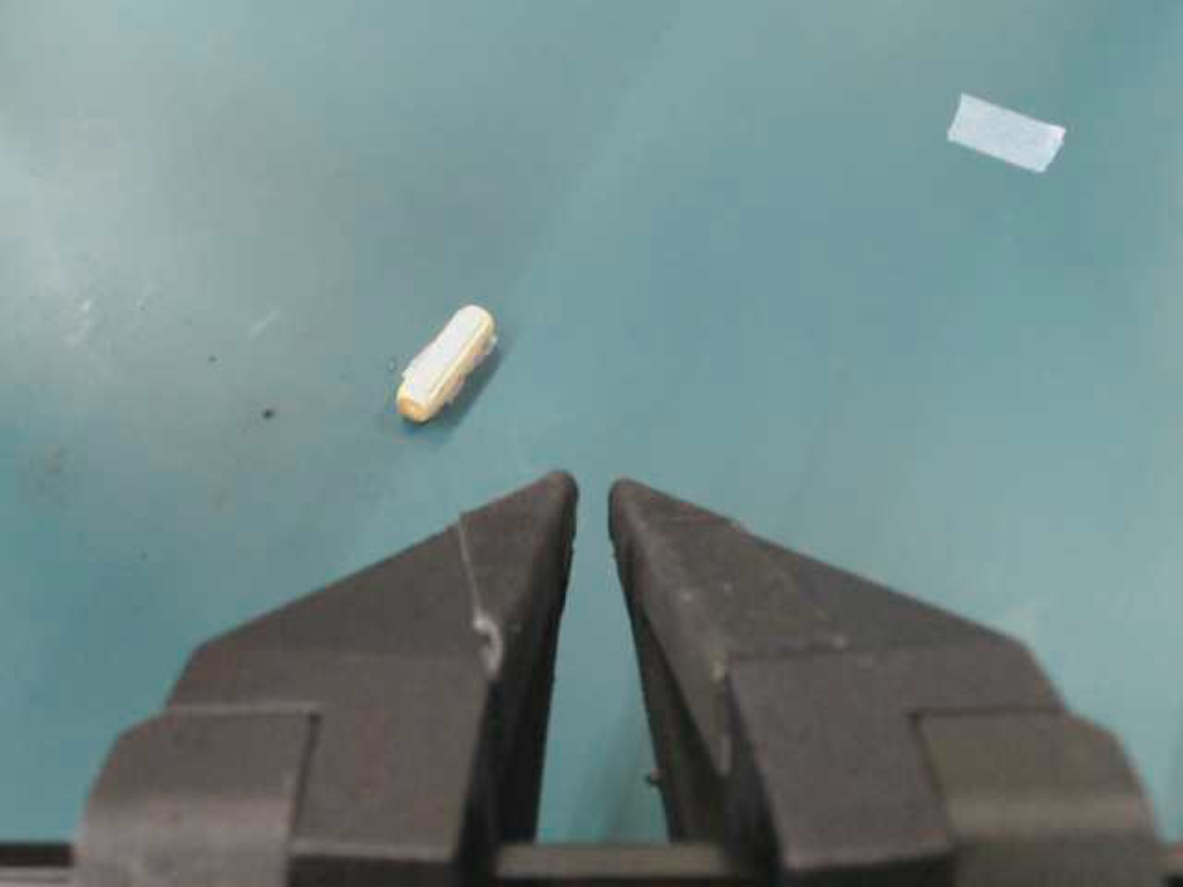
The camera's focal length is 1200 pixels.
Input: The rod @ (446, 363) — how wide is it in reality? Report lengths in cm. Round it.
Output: Somewhere near 1 centimeter.
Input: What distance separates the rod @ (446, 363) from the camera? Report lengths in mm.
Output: It's about 222 millimeters away.
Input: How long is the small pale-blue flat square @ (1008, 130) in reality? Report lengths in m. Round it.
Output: It's about 0.03 meters long.
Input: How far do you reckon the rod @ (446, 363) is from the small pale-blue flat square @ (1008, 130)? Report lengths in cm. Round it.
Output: Around 17 centimeters.
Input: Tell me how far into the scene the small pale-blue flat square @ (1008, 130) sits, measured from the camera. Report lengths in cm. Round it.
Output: About 30 centimeters.
